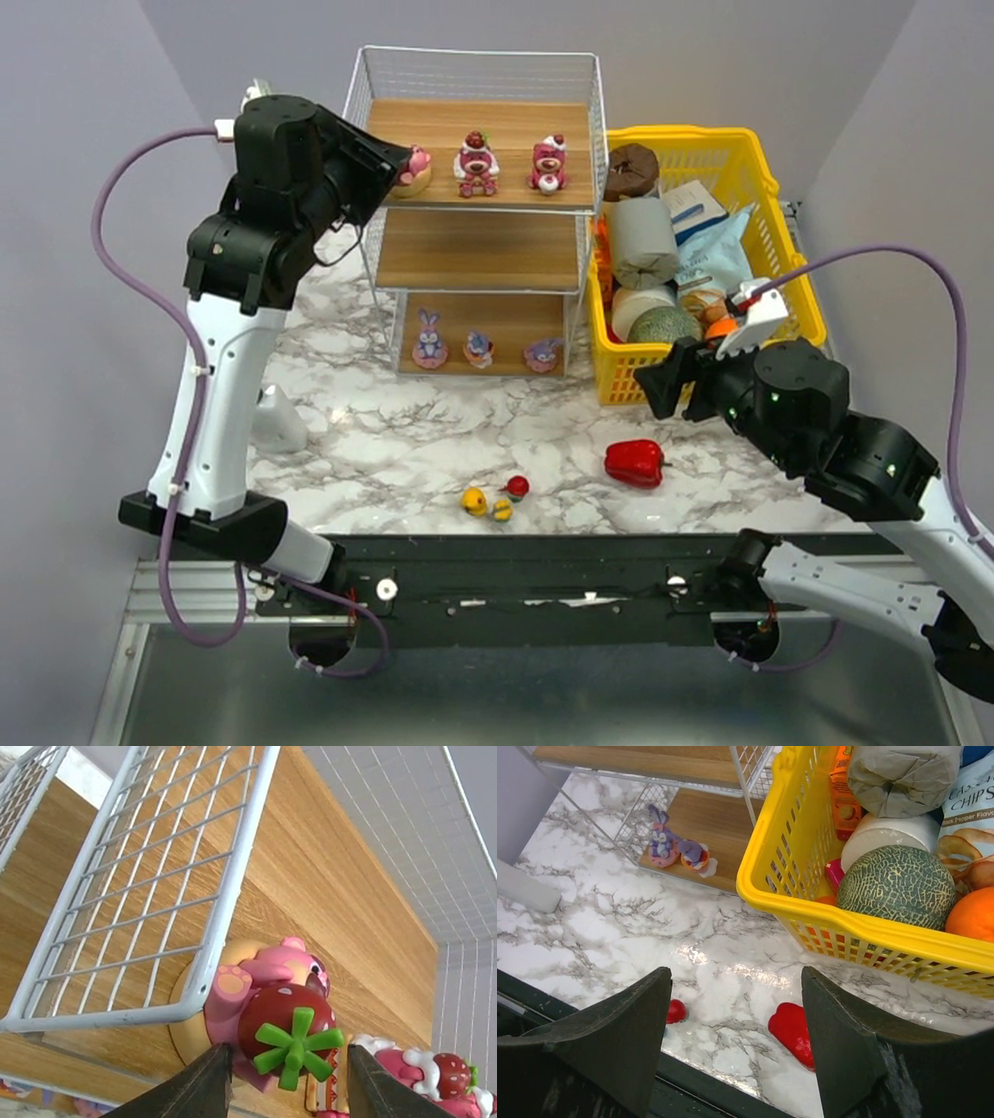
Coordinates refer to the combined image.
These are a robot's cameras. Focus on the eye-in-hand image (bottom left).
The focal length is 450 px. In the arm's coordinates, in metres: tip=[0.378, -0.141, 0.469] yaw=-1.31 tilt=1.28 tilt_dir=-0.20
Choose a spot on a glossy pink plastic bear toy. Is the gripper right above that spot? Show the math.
Glossy pink plastic bear toy: at (270, 987)
Going straight down, the gripper lands at: (13, 1060)
Offset right in the picture ≈ -0.012 m (measured in the arm's xy plane; from this camera angle, the point appears right of the landing spot)
Offset up in the picture ≈ 0.021 m
Picture right, in the arm's axes = (cos(yaw), sin(yaw)) = (cos(-1.31), sin(-1.31)) = (0.258, -0.966)
Picture up, in the arm's axes = (-sin(yaw), cos(yaw)) = (0.966, 0.258)
Move = offset right × picture right + offset up × picture up = -0.012 × (0.258, -0.966) + 0.021 × (0.966, 0.258) = (0.017, 0.017) m
Goal = tip + move = (0.378, -0.141) + (0.017, 0.017) = (0.395, -0.124) m
Length of the move = √(0.017² + 0.017²) = 0.024 m
Lined up (within 0.02 m)? 0.024 ≥ 0.02, so no
